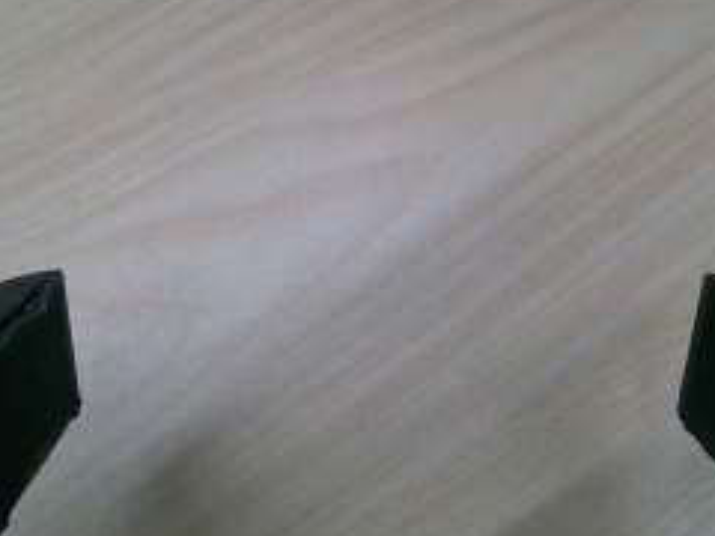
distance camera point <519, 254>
That's 13.1 cm.
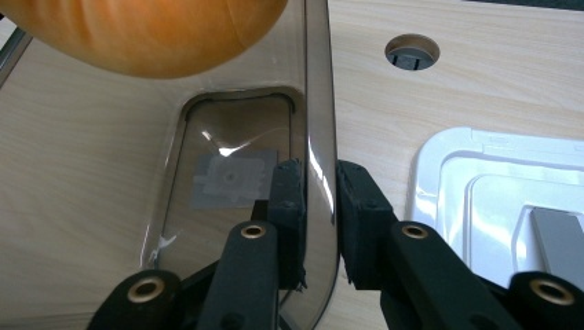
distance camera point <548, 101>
That's 24.0 cm.
